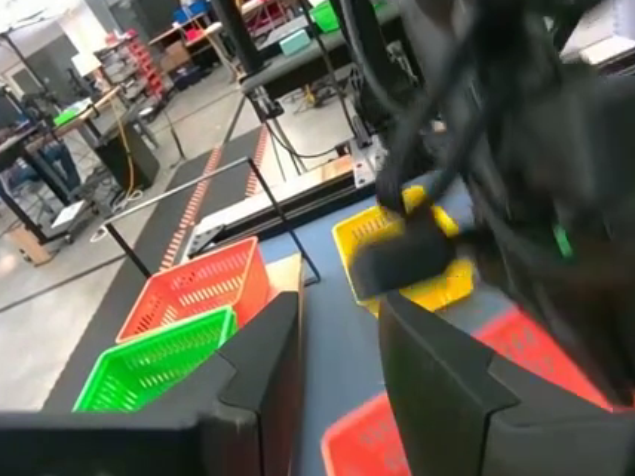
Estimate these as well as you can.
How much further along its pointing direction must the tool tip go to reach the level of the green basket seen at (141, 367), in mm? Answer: 302mm
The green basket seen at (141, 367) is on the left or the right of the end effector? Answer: left
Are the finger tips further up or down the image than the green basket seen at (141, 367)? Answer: up
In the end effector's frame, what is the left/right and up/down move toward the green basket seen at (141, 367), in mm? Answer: left by 165mm / down by 236mm
